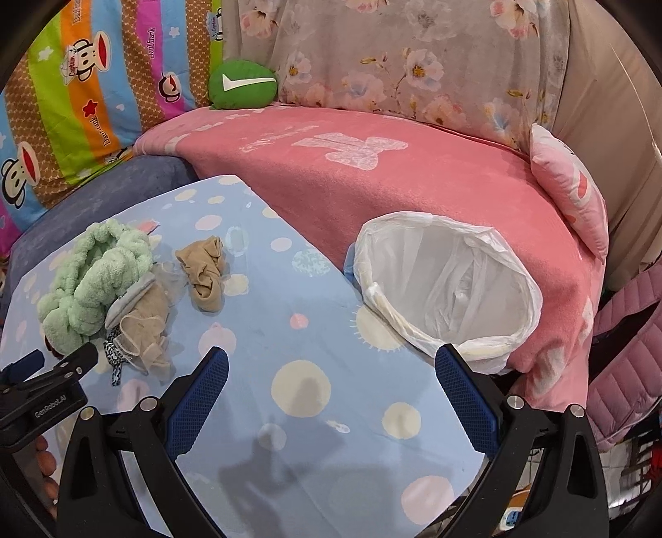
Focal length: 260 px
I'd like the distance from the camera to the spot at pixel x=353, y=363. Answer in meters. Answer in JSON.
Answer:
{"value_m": 0.226}
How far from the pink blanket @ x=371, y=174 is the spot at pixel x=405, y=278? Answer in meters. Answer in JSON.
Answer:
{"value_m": 0.198}
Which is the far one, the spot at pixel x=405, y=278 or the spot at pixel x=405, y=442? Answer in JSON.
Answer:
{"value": "spot at pixel x=405, y=278"}
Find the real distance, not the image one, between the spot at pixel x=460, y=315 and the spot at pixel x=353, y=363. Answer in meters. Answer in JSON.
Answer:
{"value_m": 0.286}
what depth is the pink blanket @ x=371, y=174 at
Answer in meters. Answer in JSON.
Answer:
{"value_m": 0.432}
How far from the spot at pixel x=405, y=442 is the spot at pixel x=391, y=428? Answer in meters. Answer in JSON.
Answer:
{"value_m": 0.019}
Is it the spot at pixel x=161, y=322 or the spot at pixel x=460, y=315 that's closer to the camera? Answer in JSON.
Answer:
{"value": "spot at pixel x=161, y=322"}
